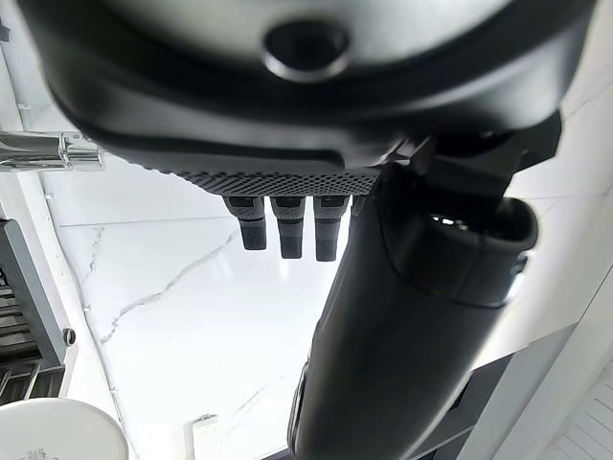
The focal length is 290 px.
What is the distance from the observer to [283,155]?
6.7 cm

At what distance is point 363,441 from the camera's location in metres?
0.084

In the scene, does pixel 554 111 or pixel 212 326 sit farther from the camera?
pixel 212 326

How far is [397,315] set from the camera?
6.6cm

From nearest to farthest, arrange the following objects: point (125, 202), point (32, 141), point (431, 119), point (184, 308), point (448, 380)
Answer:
point (431, 119) < point (448, 380) < point (32, 141) < point (125, 202) < point (184, 308)

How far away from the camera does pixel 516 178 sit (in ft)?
2.959

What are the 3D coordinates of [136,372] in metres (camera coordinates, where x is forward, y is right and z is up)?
(0.642, -0.404, -0.288)

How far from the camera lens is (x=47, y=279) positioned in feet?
1.311

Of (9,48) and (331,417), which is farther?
(9,48)

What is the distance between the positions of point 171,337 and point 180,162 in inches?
27.10

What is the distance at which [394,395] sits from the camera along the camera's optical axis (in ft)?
0.254

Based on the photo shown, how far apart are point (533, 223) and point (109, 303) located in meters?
0.675

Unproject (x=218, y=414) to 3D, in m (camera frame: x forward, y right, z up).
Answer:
(0.811, -0.281, -0.482)

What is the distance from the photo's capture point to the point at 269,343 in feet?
2.613

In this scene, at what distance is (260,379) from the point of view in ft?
2.746

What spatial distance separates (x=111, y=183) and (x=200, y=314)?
1.067 feet

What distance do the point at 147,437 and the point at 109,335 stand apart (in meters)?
0.345

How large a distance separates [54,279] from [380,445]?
526 millimetres

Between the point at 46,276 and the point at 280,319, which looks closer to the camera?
the point at 46,276

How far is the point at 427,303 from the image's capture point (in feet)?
0.207

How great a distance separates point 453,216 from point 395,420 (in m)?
0.058

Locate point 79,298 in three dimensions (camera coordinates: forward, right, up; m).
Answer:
(0.501, -0.415, -0.098)

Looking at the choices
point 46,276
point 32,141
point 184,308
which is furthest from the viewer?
point 184,308
